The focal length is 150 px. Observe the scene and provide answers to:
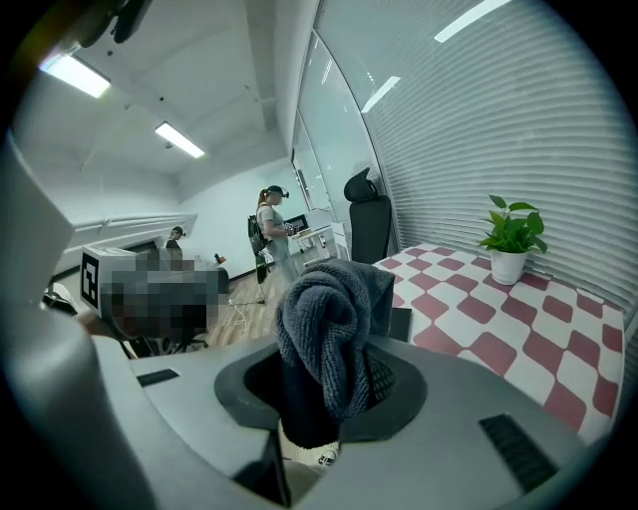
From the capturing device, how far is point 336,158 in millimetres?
1231

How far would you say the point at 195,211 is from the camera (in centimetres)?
303.7

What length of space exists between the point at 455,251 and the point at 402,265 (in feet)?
0.754

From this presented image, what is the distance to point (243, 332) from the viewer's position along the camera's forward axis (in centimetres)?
162.4

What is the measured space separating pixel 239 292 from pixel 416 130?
3392 mm

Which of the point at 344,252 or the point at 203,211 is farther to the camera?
the point at 203,211

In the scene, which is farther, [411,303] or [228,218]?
[228,218]

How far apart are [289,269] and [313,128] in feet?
5.527

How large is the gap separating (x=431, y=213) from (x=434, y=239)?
125mm

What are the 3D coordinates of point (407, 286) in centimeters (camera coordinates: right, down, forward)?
(26.1, 9.4, 41.5)

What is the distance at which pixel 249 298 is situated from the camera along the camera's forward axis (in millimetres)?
2461

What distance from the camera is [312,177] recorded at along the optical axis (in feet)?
7.105

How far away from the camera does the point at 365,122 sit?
68.2cm

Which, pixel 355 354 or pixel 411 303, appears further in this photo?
pixel 411 303

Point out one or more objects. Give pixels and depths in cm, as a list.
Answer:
- notebook (400, 325): 28.8 cm
- cloth (330, 308): 7.4 cm

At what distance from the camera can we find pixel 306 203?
3655 mm

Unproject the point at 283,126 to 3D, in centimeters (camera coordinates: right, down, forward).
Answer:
(-76.1, -263.9, 245.8)

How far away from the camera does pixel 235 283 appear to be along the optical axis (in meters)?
3.453
